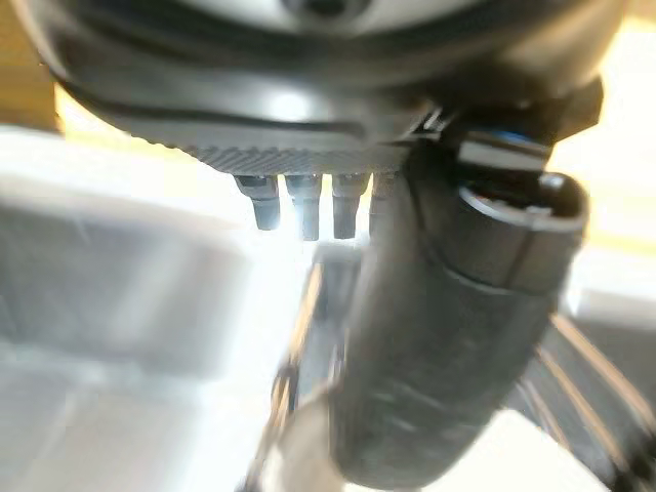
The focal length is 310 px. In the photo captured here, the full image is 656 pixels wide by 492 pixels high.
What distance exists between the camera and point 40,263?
1.106ft

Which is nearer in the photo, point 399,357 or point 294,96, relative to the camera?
point 294,96

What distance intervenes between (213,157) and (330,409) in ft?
0.251

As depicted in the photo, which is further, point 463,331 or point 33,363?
point 33,363

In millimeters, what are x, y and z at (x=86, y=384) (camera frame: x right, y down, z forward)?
(-306, 150, 369)

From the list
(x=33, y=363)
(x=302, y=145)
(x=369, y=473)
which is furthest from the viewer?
(x=33, y=363)

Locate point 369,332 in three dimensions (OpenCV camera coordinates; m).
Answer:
(0.006, 0.017, 0.072)

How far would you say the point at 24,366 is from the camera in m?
0.361

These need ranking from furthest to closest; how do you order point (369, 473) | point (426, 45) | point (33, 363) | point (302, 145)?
point (33, 363)
point (369, 473)
point (302, 145)
point (426, 45)

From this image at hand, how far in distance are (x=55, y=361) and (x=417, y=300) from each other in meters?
0.496

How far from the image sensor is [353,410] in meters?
0.083

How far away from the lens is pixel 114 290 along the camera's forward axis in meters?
0.341

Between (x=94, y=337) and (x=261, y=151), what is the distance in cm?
43.1

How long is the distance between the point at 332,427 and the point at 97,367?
427mm

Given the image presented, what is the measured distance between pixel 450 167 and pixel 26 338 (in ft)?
1.763

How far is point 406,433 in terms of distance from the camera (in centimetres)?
7.9

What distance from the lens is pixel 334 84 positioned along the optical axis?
0.047m

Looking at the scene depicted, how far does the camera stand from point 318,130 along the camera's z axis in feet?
0.184

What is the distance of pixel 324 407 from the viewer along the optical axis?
10.5cm

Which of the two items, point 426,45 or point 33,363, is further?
point 33,363

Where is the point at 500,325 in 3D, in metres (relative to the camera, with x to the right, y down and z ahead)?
(0.030, 0.013, 0.059)

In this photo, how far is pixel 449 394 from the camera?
0.070 meters

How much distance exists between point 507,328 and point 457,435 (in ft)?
0.116
